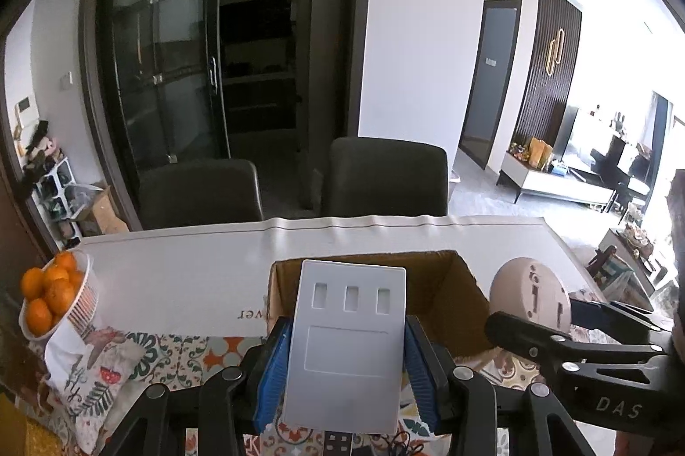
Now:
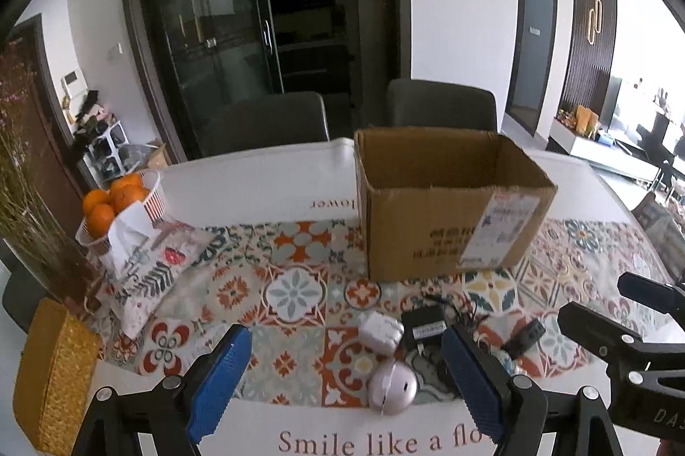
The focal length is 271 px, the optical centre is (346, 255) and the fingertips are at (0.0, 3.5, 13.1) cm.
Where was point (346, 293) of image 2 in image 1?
[278, 427]
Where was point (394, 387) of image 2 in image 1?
out of view
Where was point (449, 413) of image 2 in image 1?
out of view
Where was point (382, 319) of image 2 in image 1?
out of view
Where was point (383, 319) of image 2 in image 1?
out of view
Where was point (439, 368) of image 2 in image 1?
out of view
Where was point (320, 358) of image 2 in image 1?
out of view
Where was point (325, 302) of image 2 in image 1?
[259, 435]
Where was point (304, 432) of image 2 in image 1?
out of view
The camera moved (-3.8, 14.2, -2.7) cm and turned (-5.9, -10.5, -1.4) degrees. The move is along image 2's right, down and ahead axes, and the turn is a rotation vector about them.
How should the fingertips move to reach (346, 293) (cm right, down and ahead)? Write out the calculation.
Match in image 1: (278, 427)
Lens distortion: too large to triangulate
Depth: about 35.7 cm
Right of the camera: about 0.0 cm
Down from the camera: about 5.2 cm
From the fingertips = (right, down, depth) - fingertips = (0.0, 5.2, 35.7) - (0.0, 3.5, 13.1) = (0.0, 1.7, 22.6) cm
Is that point where the fingertips would close? no
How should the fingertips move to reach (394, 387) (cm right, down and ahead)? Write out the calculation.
Match in image 1: out of view, so can't triangulate
Depth: about 24.5 cm
Right of the camera: about 4.8 cm
Down from the camera: about 13.3 cm
From the fingertips = (right, down, depth) - fingertips = (4.8, 13.3, 24.5) - (0.0, 3.5, 13.1) = (4.8, 9.8, 11.4) cm
Is that point where the fingertips would close? no
